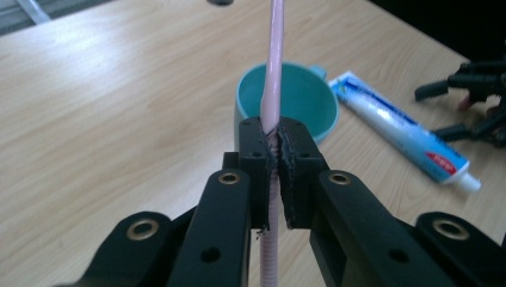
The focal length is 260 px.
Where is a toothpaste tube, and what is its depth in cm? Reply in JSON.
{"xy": [423, 146], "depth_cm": 30.2}
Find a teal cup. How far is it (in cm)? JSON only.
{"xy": [309, 104], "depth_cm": 25.2}
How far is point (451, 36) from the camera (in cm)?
55.8
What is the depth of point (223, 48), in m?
0.38
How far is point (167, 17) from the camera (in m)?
0.40
